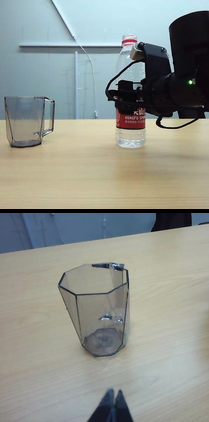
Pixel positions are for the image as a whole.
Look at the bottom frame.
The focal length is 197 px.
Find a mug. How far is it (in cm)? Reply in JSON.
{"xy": [96, 313], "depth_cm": 21.4}
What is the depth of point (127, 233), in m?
1.840
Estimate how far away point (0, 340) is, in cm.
29.3
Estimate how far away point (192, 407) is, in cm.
20.8
